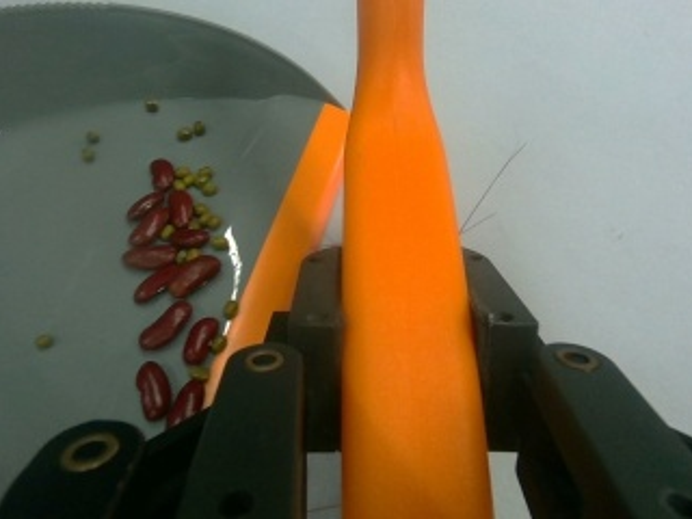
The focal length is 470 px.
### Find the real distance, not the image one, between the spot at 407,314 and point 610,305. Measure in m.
0.113

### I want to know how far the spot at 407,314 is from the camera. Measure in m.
0.081

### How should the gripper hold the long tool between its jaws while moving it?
Firmly, keeping it steady

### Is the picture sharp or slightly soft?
Slightly soft and grainy

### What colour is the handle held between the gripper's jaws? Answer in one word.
Orange

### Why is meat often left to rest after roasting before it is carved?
Resting helps the meat keep more of its juices when it is cut.

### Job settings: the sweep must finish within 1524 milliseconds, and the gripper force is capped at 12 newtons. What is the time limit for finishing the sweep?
The sweep must finish within 1524 milliseconds.

